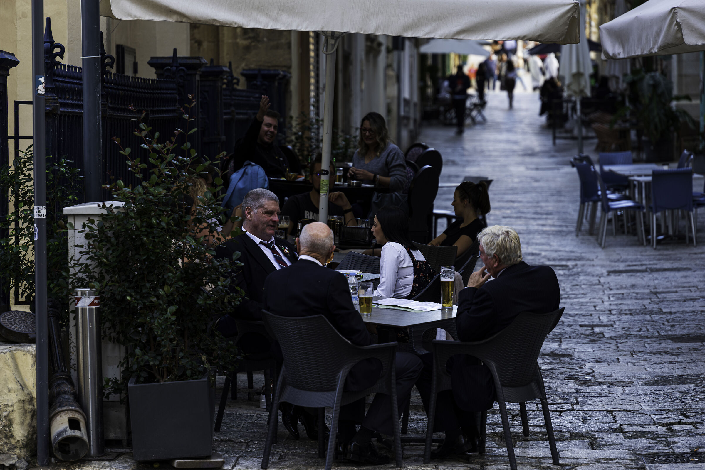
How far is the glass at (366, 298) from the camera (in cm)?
1575.0
